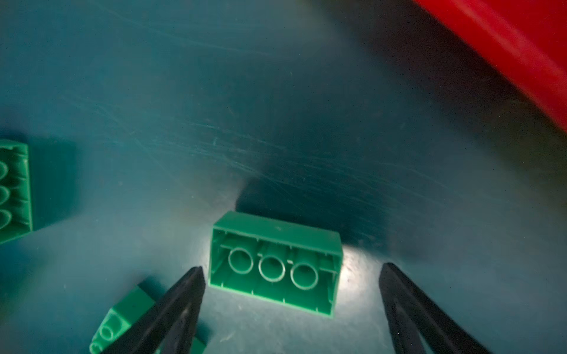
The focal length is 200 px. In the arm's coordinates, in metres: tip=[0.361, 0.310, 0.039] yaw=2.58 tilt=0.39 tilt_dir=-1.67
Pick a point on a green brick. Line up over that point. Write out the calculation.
Green brick: pixel (276, 263)
Spot straight below the gripper: (281, 276)
Gap right in the picture ≈ -0.004 m
Gap up in the picture ≈ 0.005 m
Picture right, in the arm's axes = (cos(yaw), sin(yaw)) = (cos(2.58), sin(2.58)) = (-0.846, 0.533)
Picture up, in the arm's axes = (-sin(yaw), cos(yaw)) = (-0.533, -0.846)
Move = gap right × picture right + gap up × picture up = -0.004 × (-0.846, 0.533) + 0.005 × (-0.533, -0.846) = (0.001, -0.006) m
Goal = tip + move = (0.361, 0.310) + (0.001, -0.006) = (0.362, 0.304) m
Length of the move = √(0.001² + (-0.006)²) = 0.006 m
Lined up to begin with (within 0.02 m)? 0.006 < 0.02, so yes
